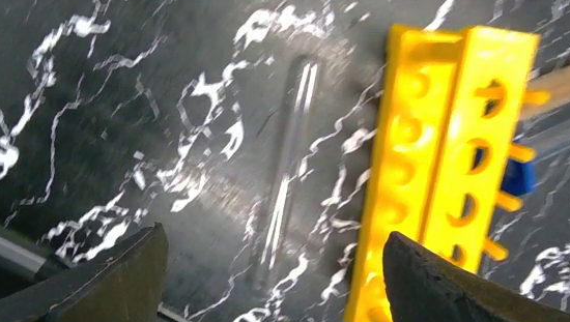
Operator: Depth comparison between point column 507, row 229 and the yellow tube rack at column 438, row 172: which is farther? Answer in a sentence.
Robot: Seen from the camera, of point column 507, row 229 and the yellow tube rack at column 438, row 172 the further one is point column 507, row 229.
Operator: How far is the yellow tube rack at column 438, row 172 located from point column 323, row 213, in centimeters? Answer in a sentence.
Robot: The yellow tube rack at column 438, row 172 and point column 323, row 213 sit about 11.3 cm from each other.
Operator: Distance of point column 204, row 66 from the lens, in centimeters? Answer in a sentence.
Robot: Seen from the camera, point column 204, row 66 lies at a depth of 29.7 cm.
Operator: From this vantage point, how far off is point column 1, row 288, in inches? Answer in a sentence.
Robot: Along the camera's viewing axis, point column 1, row 288 is 12.0 in out.
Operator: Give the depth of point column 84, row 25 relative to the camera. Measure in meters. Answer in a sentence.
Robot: The range from the camera to point column 84, row 25 is 0.277 m.
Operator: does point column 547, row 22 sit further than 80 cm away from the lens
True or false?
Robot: False.
